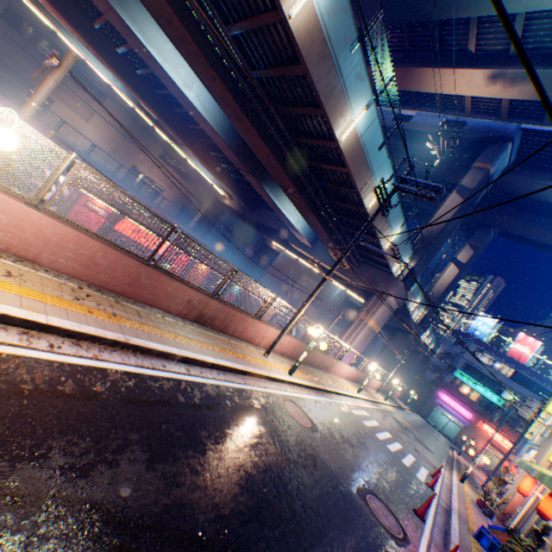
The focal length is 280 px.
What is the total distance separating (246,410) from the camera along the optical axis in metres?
6.77

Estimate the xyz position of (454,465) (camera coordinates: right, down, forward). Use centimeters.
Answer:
(1381, 1461, 2130)

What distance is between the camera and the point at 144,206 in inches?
248

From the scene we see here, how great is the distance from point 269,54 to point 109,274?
10142 mm

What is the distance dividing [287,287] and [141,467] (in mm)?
38123

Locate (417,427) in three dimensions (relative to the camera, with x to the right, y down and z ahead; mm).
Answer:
(14651, 15630, 28500)

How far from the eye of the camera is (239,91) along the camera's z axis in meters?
12.0

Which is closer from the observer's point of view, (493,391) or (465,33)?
(465,33)

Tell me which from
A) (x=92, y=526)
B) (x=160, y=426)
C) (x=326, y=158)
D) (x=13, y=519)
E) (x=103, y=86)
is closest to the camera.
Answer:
(x=13, y=519)

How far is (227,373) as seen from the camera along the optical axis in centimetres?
786

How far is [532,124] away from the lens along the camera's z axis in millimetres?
21438

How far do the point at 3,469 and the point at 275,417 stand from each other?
234 inches

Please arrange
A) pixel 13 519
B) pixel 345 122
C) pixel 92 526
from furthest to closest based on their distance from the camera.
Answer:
pixel 345 122 → pixel 92 526 → pixel 13 519

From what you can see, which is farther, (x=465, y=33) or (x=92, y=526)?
(x=465, y=33)

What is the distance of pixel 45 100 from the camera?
6039 millimetres

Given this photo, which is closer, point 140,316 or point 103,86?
point 140,316

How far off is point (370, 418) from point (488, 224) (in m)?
31.1

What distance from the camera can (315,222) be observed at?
20.3 m

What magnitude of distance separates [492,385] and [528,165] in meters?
33.9

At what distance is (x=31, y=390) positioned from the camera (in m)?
3.47

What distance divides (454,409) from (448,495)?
38857 mm

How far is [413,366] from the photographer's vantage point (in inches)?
1816

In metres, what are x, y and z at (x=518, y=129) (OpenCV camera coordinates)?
(20.76, -12.50, 23.59)
